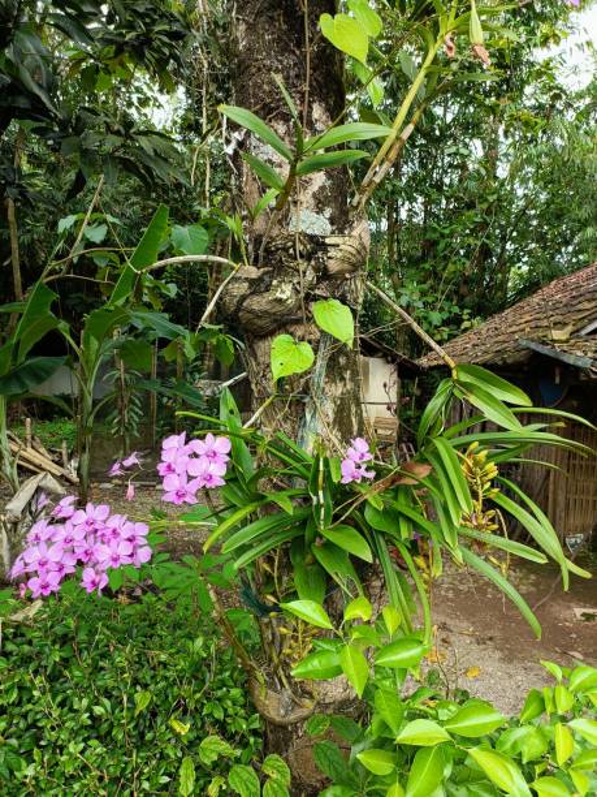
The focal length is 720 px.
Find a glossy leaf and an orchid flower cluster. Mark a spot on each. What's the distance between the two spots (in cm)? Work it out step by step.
Glossy leaf: at (347, 134), depth ≈ 108.7 cm
Orchid flower cluster: at (78, 547), depth ≈ 135.5 cm
Offset across the image ≈ 83.6 cm
Depth offset = 135.5 − 108.7 = 26.8 cm
Distance = √(offset across the image² + depth offset²) = √(83.6² + 26.8²) = 87.8 cm
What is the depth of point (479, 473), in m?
1.199
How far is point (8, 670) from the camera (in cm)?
148.8
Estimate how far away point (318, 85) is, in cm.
131.1
